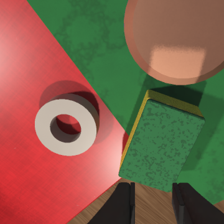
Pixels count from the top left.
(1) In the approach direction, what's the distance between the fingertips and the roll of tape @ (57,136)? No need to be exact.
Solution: 14 centimetres
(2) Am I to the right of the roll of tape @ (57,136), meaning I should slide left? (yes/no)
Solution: yes
